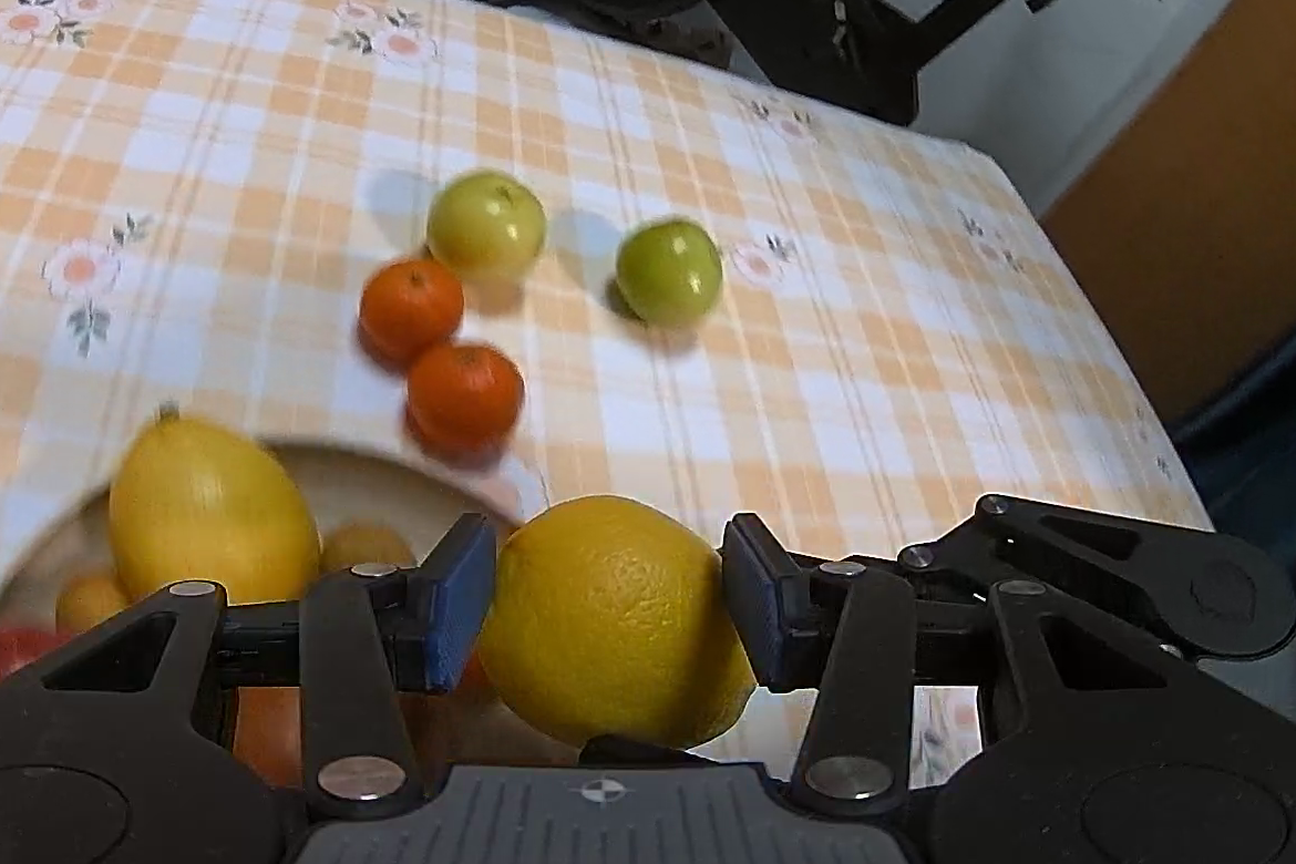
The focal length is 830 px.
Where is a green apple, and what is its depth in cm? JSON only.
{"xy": [670, 273], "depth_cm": 34.2}
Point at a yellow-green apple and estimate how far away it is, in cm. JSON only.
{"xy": [487, 226], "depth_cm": 31.3}
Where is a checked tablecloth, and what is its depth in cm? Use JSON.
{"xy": [70, 143], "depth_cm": 29.5}
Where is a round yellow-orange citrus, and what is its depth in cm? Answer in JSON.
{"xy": [613, 621], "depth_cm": 14.3}
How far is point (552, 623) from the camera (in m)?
0.145
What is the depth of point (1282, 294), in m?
0.706
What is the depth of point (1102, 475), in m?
0.443
